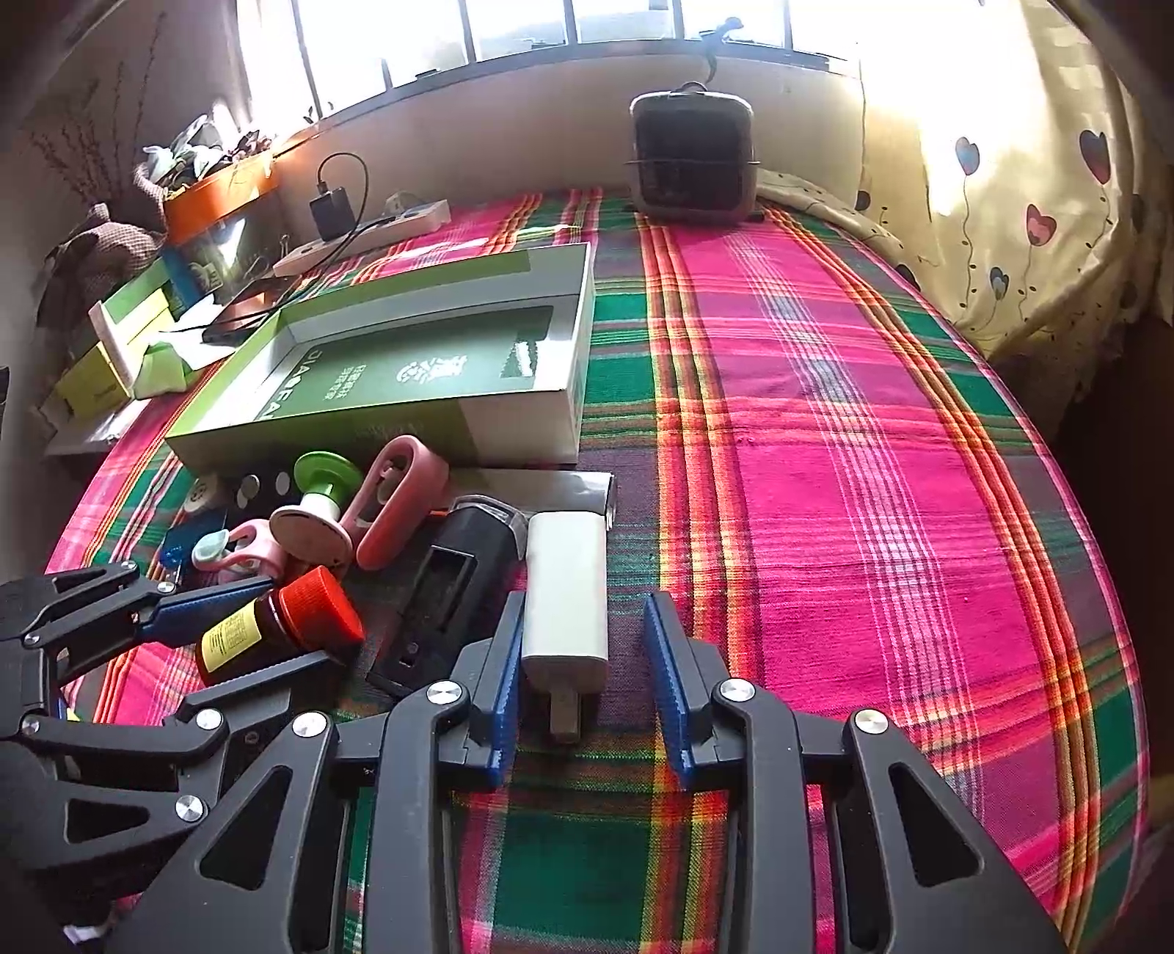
In a mirrored, selfie-style preview of this shot, which way from the white charger is the red cap at (320, 614): left or right?
Answer: right
Trimming a strip off just one side edge, which side, right or left, would you crop to cut out the white charger but keep the red cap at (320, 614)?
Answer: right
